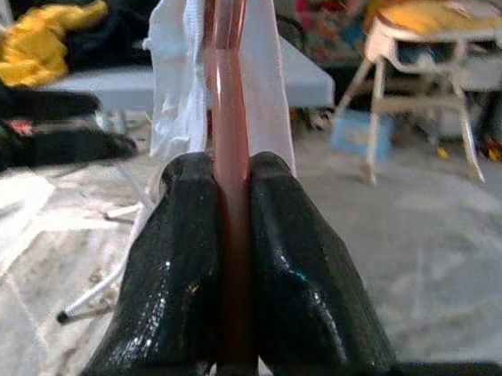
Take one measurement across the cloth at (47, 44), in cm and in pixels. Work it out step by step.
Actual size ≈ 12.1 cm
Edge pixels: (22, 16), (66, 64)
Size in the image = √((66 − 22)² + (64 − 16)²) = 65 px
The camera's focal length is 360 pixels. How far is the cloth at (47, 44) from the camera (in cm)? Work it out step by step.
Distance = focal length × actual size ÷ size in the image = 360 × 12.1 ÷ 65 = 67.0 cm
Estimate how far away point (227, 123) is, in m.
0.089
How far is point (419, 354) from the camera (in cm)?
88.8
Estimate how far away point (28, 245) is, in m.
1.313
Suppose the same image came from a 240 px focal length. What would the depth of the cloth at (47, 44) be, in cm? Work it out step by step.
Distance = focal length × actual size ÷ size in the image = 240 × 12.1 ÷ 65 = 44.7 cm
